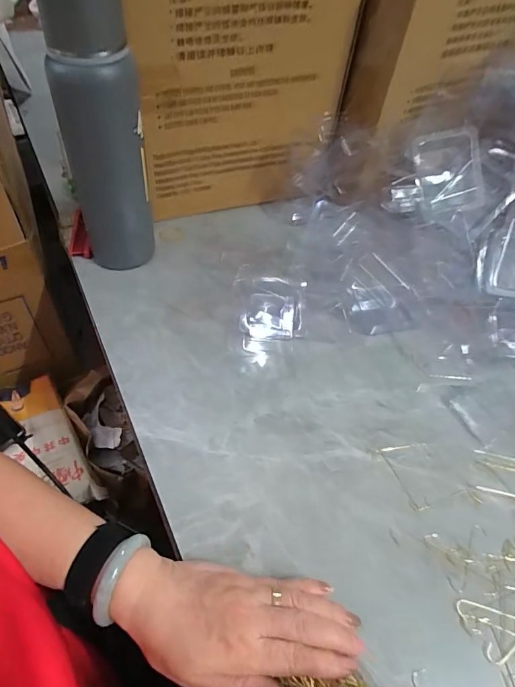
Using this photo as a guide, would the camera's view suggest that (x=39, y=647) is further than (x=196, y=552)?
No

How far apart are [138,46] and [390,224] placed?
362mm

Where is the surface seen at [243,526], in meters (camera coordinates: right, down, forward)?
(-0.013, 0.158, 0.338)

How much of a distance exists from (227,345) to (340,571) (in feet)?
0.83

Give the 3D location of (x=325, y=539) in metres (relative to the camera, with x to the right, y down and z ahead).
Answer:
(0.057, 0.167, 0.338)

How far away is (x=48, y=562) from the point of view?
0.27 metres

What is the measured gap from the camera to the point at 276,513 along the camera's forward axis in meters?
0.35

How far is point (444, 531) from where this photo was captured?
357mm

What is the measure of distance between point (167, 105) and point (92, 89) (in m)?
0.14

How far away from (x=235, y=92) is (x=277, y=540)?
20.05 inches

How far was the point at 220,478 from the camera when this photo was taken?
0.36 m

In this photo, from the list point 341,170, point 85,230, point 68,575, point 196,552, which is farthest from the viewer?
point 341,170

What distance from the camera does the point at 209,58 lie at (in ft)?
1.64

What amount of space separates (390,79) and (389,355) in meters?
0.32

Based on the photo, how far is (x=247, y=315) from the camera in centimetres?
49.3

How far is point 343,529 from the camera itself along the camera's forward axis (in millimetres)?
345

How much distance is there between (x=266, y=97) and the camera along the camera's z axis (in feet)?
1.84

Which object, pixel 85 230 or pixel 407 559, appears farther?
pixel 85 230

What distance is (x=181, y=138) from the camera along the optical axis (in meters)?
0.55

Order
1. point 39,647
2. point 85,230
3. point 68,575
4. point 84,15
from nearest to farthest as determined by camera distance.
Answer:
point 39,647, point 68,575, point 84,15, point 85,230

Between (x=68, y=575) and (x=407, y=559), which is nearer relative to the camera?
(x=68, y=575)

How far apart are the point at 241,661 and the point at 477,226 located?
1.807 feet

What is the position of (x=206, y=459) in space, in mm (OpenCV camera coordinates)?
(-49, 110, 373)
